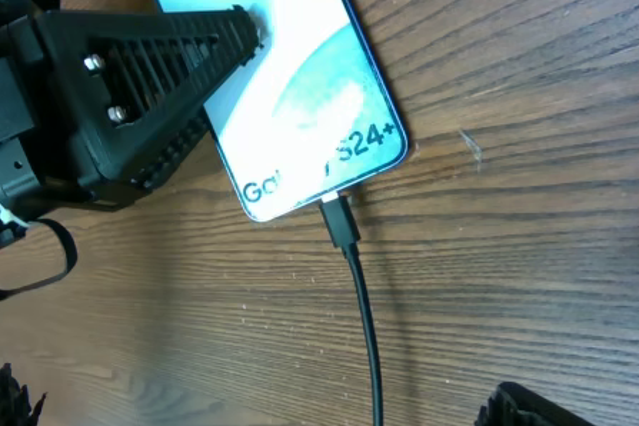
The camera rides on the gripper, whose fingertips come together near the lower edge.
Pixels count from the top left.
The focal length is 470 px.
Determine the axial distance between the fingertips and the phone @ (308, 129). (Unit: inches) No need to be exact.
I'd say 5 in.
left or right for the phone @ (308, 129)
Right, that's it.
